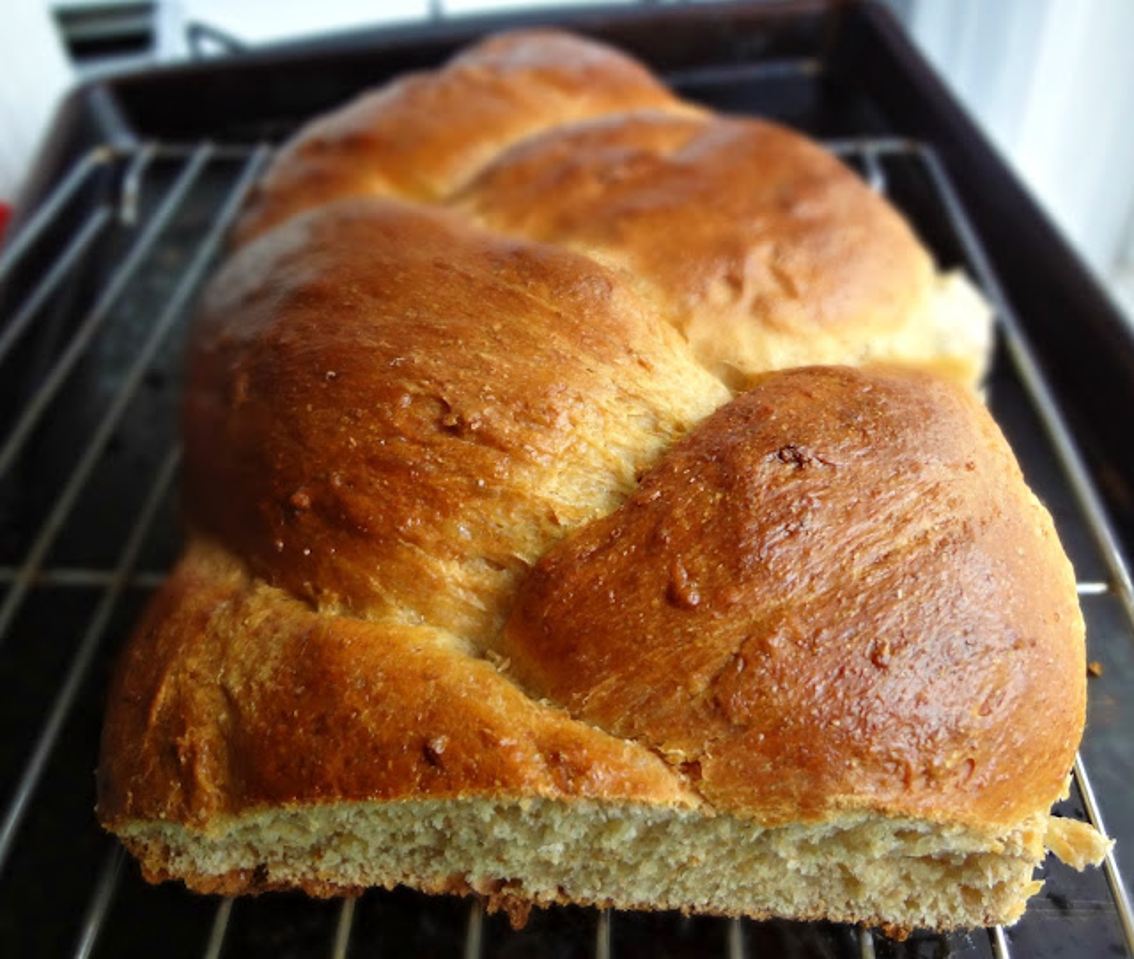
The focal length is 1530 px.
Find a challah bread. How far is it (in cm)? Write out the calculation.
Pixel: (589, 536)
Opposite edges: (192, 358), (1071, 756)
Span in the image = √((1071 − 192)² + (756 − 358)²) = 965 px
Real span ≈ 15.8 cm
Distance from the camera = focal length × real span / span in the image = 1530 × 15.8 / 965 = 25.1 cm
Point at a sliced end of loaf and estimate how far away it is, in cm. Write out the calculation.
Pixel: (615, 857)
Opposite edges: (126, 842), (1033, 885)
Span in the image = √((1033 − 126)² + (885 − 842)²) = 908 px
Real span ≈ 14.6 cm
Distance from the camera = focal length × real span / span in the image = 1530 × 14.6 / 908 = 24.6 cm
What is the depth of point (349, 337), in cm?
27.0
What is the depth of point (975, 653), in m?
0.233
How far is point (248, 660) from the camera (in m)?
0.250
